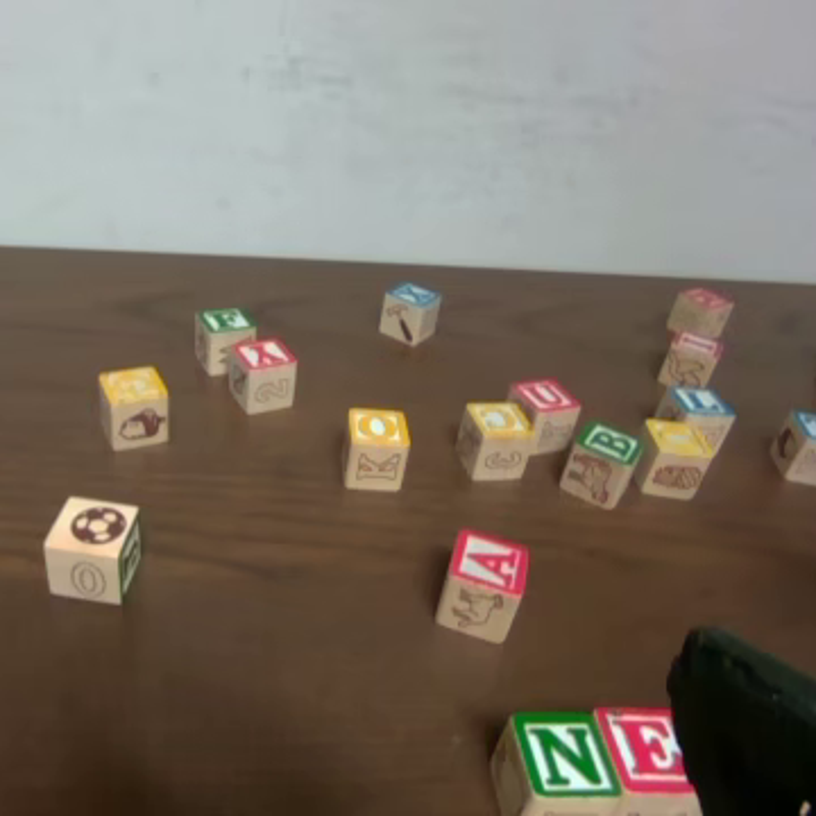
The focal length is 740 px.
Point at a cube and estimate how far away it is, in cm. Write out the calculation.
Location: (134, 393)
Endpoints: (128, 371), (141, 445)
Size in the image = sqrt((141 - 128)**2 + (445 - 371)**2) = 75 px
Actual size ~ 3.9 cm
Distance from the camera = focal length * actual size / size in the image = 740 * 3.9 / 75 = 38.5 cm
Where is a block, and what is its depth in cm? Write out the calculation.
Location: (94, 540)
Endpoints: (84, 599), (100, 501)
Size in the image = sqrt((100 - 84)**2 + (599 - 501)**2) = 99 px
Actual size ~ 4.0 cm
Distance from the camera = focal length * actual size / size in the image = 740 * 4.0 / 99 = 29.9 cm
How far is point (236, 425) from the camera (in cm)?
41.4
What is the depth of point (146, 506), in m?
0.35
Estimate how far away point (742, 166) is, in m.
0.62
